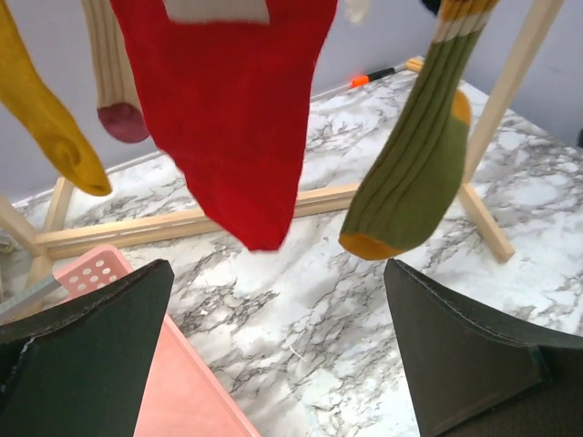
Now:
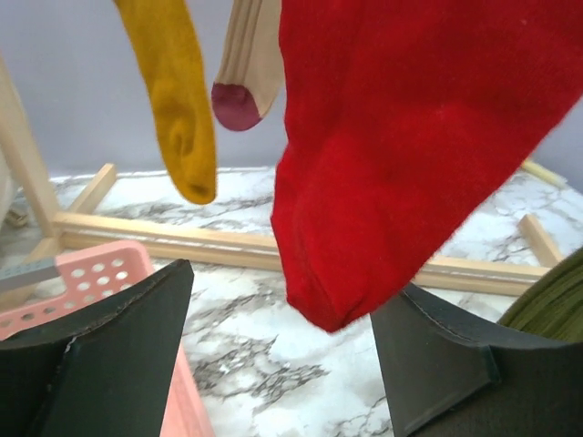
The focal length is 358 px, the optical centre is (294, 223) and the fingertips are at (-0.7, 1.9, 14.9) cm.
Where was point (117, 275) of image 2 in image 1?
[103, 271]
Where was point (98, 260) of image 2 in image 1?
[85, 266]
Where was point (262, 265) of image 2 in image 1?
[214, 228]
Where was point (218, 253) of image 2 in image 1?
[176, 229]
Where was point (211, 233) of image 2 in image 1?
[166, 216]
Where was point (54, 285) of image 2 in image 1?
[58, 291]
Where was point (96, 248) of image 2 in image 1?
[80, 259]
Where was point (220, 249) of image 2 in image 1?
[178, 226]
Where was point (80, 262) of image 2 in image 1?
[72, 271]
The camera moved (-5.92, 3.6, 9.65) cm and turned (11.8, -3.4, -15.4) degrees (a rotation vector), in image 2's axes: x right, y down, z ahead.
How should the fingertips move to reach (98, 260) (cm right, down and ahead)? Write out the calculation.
Same point in image 1: (85, 266)
Lens distortion: small
Without the rotation = (85, 266) rotated by (-11.8, 3.4, 15.4) degrees = (93, 285)
Parallax in y = 285 - 260 = 25 px
Pixels from centre = 285 - 223 = 62 px
Depth = (focal length * move down - pixels from centre * move ahead) / parallax = (358 * 3.6 - 62 * 9.65) / 25 = (1288.8 - 598.3) / 25 = 690.5 / 25 = 27.6 cm
Right of the camera ≈ -15.2 cm
Down from the camera ≈ 3.0 cm
From the fingertips = (right, down, depth) - fingertips = (-15.2, 3.0, 27.6) - (-0.7, 1.9, 14.9) = (-14.5, 1.1, 12.7) cm
Between the fingers? no
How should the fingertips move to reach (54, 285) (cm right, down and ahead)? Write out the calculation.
Same point in image 1: (58, 291)
Lens distortion: small
Without the rotation = (58, 291) rotated by (-11.8, 3.4, 15.4) degrees = (59, 302)
Parallax in y = 302 - 285 = 17 px
Pixels from centre = 302 - 223 = 79 px
Depth = (focal length * move down - pixels from centre * move ahead) / parallax = (358 * 3.6 - 79 * 9.65) / 17 = (1288.8 - 762.35) / 17 = 526.45 / 17 = 31.0 cm
Right of the camera ≈ -21.1 cm
Down from the camera ≈ 5.5 cm
From the fingertips = (right, down, depth) - fingertips = (-21.1, 5.5, 31.0) - (-0.7, 1.9, 14.9) = (-20.4, 3.6, 16.1) cm
Between the fingers? no
